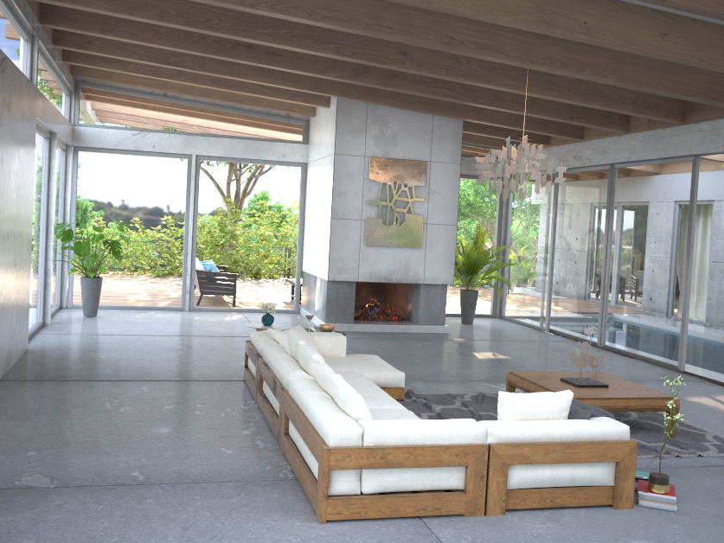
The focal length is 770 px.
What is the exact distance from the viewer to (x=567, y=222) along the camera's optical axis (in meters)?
12.6

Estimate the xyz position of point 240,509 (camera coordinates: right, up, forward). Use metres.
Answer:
(-0.69, -1.35, 4.38)

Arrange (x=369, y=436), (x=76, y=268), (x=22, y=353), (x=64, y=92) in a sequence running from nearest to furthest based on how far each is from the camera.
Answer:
(x=369, y=436) < (x=22, y=353) < (x=64, y=92) < (x=76, y=268)

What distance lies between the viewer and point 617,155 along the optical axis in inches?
435

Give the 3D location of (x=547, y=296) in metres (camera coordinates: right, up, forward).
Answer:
(3.12, -0.41, 12.98)

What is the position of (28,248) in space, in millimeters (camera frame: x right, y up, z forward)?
(-3755, 259, 8595)

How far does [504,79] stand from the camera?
8962mm

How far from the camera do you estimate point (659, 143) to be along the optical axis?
1014cm

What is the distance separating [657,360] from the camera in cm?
1027

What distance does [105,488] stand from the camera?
4589mm

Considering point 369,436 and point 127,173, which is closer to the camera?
point 369,436

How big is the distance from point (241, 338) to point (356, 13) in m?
4.95

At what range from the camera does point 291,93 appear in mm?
11738

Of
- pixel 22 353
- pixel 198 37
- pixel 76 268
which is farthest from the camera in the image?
pixel 76 268

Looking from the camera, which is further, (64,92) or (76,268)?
(76,268)

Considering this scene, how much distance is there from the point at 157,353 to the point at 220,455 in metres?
4.00

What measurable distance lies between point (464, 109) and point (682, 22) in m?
4.71

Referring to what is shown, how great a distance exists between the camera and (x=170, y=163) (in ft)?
42.5

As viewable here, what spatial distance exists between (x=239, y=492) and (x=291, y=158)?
30.8 feet

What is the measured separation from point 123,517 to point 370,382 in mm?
2786

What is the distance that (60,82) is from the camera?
11.2 meters

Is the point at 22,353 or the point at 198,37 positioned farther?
the point at 198,37

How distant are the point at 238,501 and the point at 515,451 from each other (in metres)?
1.64
